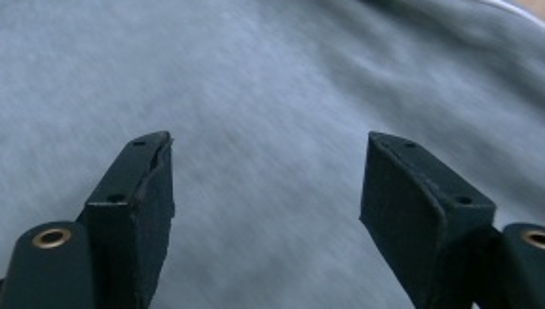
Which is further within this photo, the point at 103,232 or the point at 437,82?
the point at 437,82

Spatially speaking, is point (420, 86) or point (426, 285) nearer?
point (426, 285)

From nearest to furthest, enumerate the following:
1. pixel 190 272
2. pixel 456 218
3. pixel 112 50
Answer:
pixel 456 218 → pixel 190 272 → pixel 112 50

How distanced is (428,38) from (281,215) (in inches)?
4.34

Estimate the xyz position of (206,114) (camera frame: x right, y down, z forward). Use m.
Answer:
(-0.028, -0.016, 0.168)

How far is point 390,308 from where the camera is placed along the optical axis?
0.484ft

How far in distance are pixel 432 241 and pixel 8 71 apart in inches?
6.67

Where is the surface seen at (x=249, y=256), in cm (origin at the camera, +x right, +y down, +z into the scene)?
(-0.8, 3.5, 14.4)

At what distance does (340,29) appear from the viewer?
203 millimetres

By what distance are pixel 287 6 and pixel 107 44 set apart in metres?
0.090

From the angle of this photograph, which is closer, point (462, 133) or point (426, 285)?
point (426, 285)

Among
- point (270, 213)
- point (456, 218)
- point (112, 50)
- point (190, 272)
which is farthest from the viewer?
point (112, 50)

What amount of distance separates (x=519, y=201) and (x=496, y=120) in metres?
0.036

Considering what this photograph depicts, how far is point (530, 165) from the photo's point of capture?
189 millimetres

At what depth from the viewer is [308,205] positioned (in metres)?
0.158

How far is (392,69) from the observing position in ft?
0.640

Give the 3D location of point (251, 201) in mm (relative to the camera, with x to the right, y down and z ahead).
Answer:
(-8, 17, 153)

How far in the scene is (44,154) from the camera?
0.482 ft

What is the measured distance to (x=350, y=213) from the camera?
0.526ft

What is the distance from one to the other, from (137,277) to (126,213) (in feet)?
0.041

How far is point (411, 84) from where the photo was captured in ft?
0.632

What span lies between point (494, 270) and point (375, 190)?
0.093ft

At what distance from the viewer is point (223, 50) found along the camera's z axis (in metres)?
0.187
